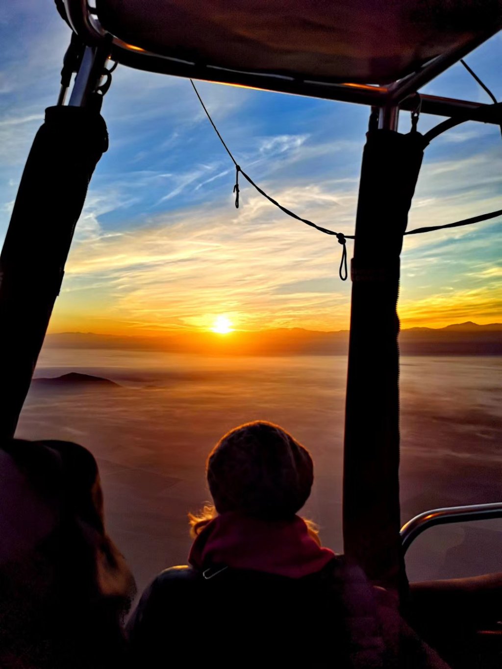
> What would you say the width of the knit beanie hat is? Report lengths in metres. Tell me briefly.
The real-world width of the knit beanie hat is close to 0.19 m.
